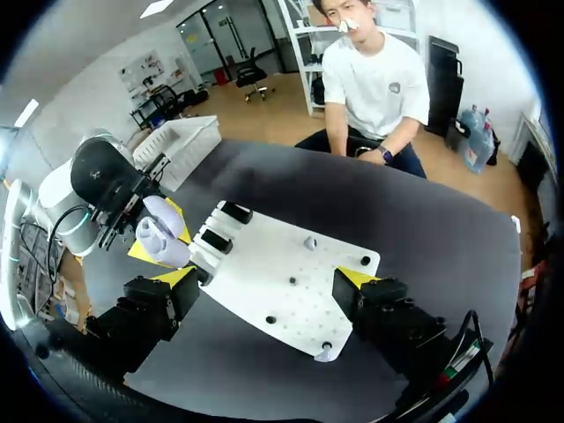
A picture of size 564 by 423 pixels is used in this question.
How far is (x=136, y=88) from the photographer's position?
2.459m

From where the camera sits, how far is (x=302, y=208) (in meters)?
0.309

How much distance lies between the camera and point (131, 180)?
170 mm

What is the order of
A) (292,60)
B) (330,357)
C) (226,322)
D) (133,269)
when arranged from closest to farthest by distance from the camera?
1. (330,357)
2. (226,322)
3. (133,269)
4. (292,60)

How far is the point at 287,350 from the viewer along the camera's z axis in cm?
18.5

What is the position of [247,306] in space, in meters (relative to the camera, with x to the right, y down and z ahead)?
(-0.034, 0.139, 0.229)

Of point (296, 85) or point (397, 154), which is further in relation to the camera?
point (296, 85)

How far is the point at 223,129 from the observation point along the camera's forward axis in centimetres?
224.5

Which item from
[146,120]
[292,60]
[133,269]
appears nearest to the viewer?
[133,269]

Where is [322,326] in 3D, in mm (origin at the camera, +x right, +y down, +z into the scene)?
(63, 149, 189)

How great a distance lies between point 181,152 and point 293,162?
10.88 inches

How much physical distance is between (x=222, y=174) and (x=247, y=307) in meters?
0.298

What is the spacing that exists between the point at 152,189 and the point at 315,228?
0.230 metres

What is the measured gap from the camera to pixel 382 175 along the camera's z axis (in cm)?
30.1

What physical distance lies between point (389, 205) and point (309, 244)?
15.7 cm

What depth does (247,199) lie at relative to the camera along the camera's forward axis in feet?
1.164

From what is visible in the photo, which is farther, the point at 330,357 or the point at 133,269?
the point at 133,269

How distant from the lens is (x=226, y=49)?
3.036 metres

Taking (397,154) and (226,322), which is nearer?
(226,322)

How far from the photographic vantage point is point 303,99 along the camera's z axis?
7.315 feet

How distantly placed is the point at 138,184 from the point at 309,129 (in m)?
1.843

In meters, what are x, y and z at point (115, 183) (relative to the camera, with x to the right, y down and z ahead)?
(-0.180, -0.025, 0.157)

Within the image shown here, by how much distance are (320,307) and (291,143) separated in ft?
5.438
